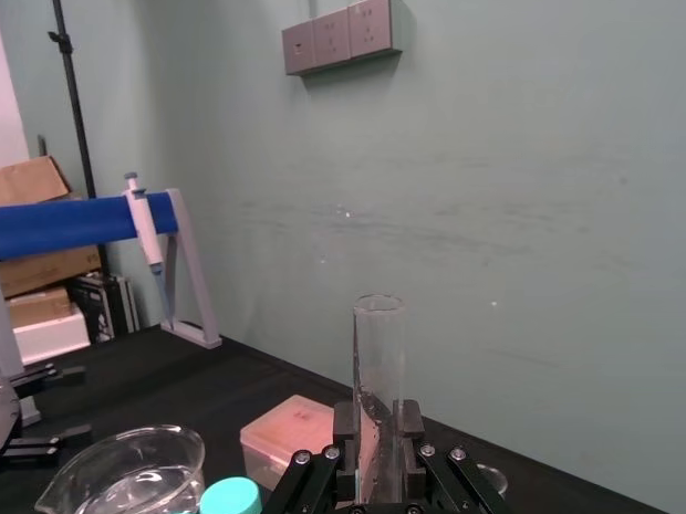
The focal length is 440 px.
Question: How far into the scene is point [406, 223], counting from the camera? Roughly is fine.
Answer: 825 millimetres

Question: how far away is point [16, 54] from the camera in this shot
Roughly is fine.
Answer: 2079 millimetres

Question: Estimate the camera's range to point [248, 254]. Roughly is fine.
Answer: 1183 millimetres

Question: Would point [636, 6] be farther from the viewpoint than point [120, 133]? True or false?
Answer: false

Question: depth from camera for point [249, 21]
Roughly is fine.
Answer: 995 millimetres

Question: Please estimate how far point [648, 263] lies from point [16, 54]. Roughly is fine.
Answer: 2649 millimetres

